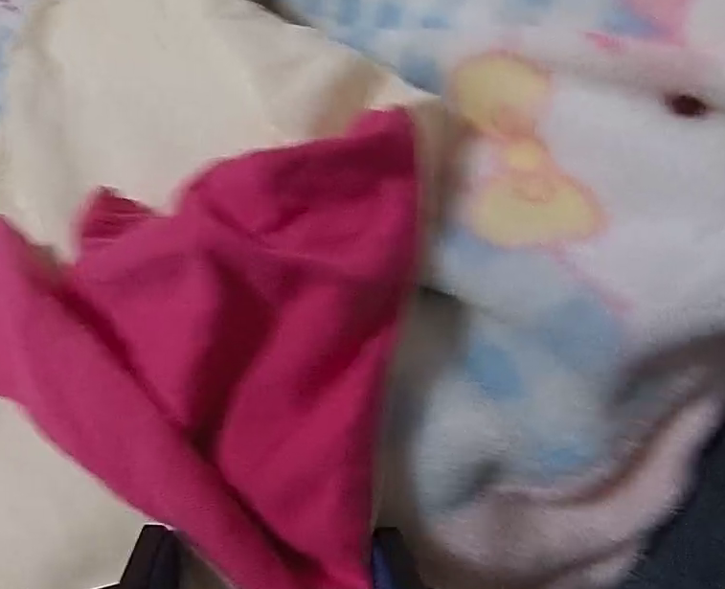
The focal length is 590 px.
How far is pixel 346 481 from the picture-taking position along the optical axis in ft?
0.341

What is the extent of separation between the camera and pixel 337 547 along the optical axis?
0.332ft

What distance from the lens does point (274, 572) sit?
0.098m

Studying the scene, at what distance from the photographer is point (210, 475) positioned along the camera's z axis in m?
0.109

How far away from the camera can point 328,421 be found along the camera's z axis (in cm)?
11.1

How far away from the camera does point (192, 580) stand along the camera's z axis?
10.3 centimetres

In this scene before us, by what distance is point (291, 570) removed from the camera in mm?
100

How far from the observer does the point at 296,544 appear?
10.2 centimetres

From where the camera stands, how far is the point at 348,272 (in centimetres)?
11.7
